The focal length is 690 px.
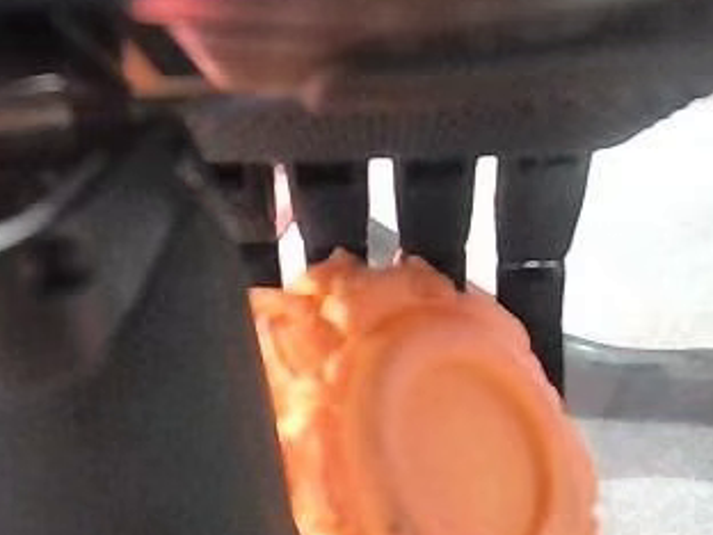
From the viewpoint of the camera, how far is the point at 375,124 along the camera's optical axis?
0.072 meters

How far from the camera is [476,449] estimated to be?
0.351 feet

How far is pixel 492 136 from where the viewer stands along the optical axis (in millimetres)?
74

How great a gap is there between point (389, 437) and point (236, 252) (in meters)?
0.050

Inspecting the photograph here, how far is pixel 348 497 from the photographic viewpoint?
0.300ft

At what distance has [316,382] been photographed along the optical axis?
102 millimetres

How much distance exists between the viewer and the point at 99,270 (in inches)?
1.83

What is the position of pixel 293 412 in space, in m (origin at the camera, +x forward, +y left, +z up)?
(0.100, 0.009, -0.022)

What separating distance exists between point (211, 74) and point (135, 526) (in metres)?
0.036

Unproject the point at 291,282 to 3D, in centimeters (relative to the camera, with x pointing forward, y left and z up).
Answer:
(12.6, 1.2, -0.3)

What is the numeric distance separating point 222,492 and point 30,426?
1.7cm

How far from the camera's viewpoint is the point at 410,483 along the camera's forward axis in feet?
0.315

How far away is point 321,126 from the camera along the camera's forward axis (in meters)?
0.073

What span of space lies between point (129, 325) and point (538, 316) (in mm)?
101

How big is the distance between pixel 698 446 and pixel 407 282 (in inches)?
21.39

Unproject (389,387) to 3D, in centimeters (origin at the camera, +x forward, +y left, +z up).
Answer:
(10.2, -0.5, -1.8)

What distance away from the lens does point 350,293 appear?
11.1 centimetres
